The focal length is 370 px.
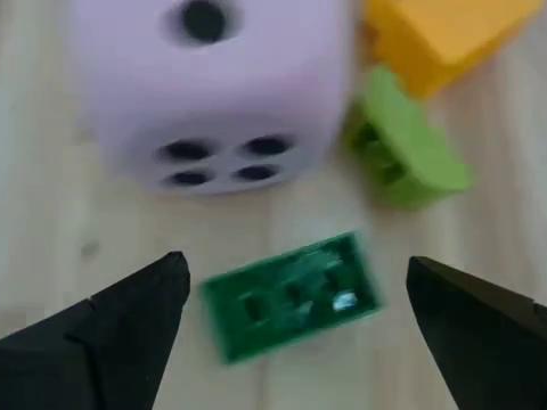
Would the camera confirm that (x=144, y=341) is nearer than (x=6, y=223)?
Yes

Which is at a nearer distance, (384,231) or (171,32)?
(171,32)

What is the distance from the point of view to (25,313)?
0.15 metres

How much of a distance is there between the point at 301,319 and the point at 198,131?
0.253 ft

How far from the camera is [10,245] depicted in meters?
0.15

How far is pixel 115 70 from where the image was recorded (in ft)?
0.31

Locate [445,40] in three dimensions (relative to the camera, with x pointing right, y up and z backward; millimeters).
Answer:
(76, 73, -166)

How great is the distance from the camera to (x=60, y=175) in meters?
0.16

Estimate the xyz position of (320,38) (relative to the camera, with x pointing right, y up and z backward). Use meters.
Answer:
(0.013, 0.046, -0.102)

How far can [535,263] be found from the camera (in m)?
0.18

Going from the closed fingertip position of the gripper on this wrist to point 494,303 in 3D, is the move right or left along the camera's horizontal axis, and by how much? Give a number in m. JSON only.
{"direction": "right", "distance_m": 0.037}

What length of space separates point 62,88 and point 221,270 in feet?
0.38

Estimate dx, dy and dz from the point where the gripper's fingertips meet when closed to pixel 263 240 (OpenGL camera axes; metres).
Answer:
(-0.012, 0.003, -0.055)

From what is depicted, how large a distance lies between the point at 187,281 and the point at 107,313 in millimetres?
41

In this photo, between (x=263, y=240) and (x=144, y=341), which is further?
(x=263, y=240)

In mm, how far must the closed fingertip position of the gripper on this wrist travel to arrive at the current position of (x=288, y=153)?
45

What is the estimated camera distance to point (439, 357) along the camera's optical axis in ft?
0.30

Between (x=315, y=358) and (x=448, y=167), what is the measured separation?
0.309 ft

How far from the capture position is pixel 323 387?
15.2 cm

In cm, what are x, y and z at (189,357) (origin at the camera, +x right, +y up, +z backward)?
(-3.4, -6.2, -14.9)

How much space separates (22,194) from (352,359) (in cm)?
15.9

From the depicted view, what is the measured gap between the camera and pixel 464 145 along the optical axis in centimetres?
18.8

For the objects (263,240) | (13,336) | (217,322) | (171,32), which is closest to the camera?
(13,336)

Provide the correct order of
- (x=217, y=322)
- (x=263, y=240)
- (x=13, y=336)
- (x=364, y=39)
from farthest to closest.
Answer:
(x=364, y=39) → (x=263, y=240) → (x=217, y=322) → (x=13, y=336)

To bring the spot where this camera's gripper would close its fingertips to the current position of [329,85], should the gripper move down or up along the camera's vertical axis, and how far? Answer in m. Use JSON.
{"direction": "up", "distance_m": 0.054}

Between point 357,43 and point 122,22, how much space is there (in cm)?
13.6

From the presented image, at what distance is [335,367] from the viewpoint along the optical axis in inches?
6.08
